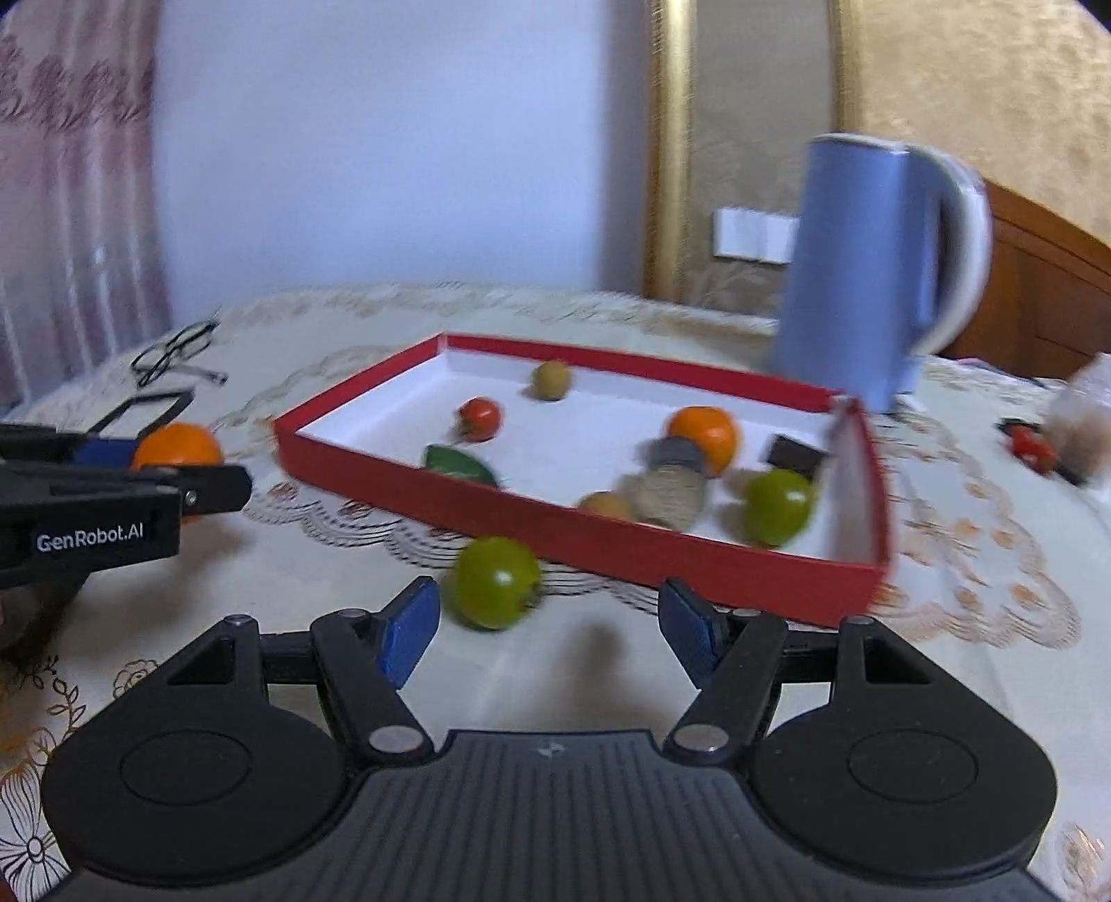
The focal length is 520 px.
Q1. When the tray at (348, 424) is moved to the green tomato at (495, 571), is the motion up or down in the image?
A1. Down

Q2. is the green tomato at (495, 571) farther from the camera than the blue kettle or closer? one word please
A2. Closer

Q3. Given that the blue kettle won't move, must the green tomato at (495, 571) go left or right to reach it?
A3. Right

